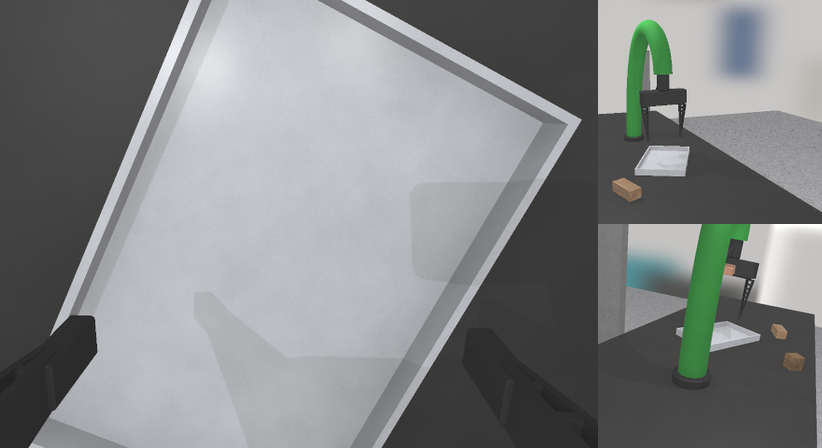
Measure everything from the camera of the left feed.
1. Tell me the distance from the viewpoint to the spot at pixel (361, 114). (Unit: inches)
8.2 in.
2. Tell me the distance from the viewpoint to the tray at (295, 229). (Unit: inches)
8.6 in from the camera.
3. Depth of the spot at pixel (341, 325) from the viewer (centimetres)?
The camera is 23.2 cm from the spot at pixel (341, 325).
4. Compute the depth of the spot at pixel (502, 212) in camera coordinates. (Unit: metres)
Somewhere near 0.213 m.
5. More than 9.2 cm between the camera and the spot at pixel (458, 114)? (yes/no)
Yes.
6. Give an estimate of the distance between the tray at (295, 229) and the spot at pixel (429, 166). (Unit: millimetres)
I'd say 66 mm.
